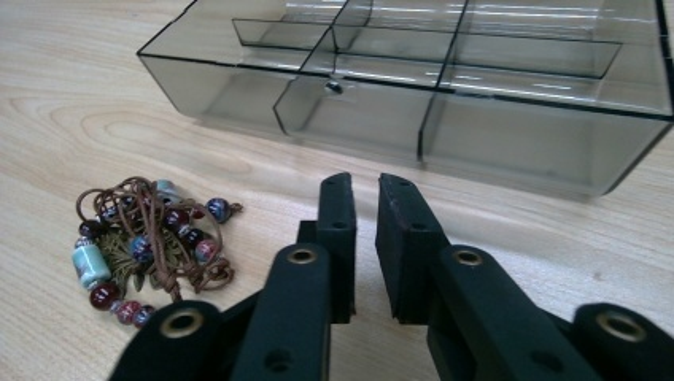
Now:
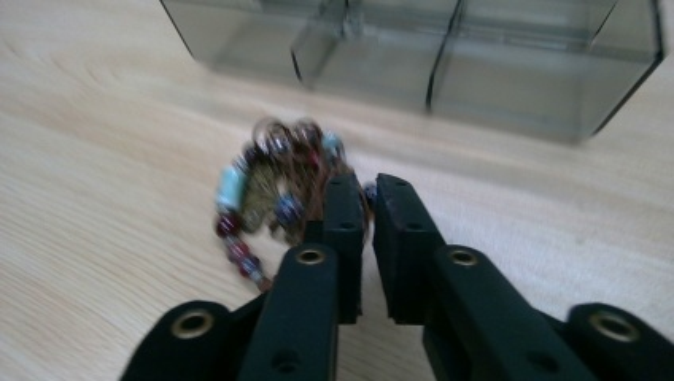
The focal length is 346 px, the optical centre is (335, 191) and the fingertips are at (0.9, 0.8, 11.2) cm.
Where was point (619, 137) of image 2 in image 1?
[637, 193]
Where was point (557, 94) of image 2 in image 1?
[563, 147]
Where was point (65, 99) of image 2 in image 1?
[58, 156]
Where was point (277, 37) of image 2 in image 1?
[264, 91]
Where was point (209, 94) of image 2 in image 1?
[195, 149]
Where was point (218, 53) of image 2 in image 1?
[204, 108]
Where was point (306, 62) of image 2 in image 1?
[291, 115]
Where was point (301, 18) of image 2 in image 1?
[286, 72]
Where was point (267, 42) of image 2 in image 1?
[253, 96]
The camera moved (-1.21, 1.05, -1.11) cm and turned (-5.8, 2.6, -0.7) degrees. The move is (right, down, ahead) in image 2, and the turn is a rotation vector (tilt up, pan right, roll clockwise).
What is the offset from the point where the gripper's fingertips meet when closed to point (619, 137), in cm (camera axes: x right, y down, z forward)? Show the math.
In image 1: (637, 193)
Lens distortion: small
Without the rotation = (637, 193) rotated by (5.8, -2.6, 0.7) degrees = (612, 162)
Shift in y = 162 − 137 = 25 px
Pixels from centre = 162 − 191 = -29 px
Depth = (focal length × move down − pixels from centre × move ahead) ÷ shift = (346 × 1.05 − (-29) × (-1.11)) ÷ 25 = (363.3 − 32.19) ÷ 25 = 331.11 ÷ 25 = 13.2 cm
Right of the camera = (x − centre x) × depth ÷ focal length = (619 − 335) × 13.2 ÷ 346 = 10.8 cm
Down from the camera = (y − centre y) × depth ÷ focal length = (137 − 191) × 13.2 ÷ 346 = -2.1 cm
From the fingertips = (right, down, depth) − fingertips = (10.8, -2.1, 13.2) − (0.9, 0.8, 11.2) = (9.9, -2.9, 2.0) cm
Between the fingers? no
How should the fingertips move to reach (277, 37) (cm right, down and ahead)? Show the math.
In image 1: (264, 91)
Lens distortion: small
Without the rotation = (264, 91) rotated by (5.8, -2.6, 0.7) degrees = (246, 49)
Shift in x = 246 − 277 = -31 px
Pixels from centre = 246 − 335 = -89 px
Depth = (focal length × move right − pixels from centre × move ahead) ÷ shift = (346 × (-1.21) − (-89) × (-1.11)) ÷ (-31) = (-418.66 − 98.79) ÷ (-31) = -517.45 ÷ (-31) = 16.7 cm
Right of the camera = (x − centre x) × depth ÷ focal length = (277 − 335) × 16.7 ÷ 346 = -2.8 cm
Down from the camera = (y − centre y) × depth ÷ focal length = (37 − 191) × 16.7 ÷ 346 = -7.4 cm
From the fingertips = (right, down, depth) − fingertips = (-2.8, -7.4, 16.7) − (0.9, 0.8, 11.2) = (-3.7, -8.2, 5.5) cm
Between the fingers? no
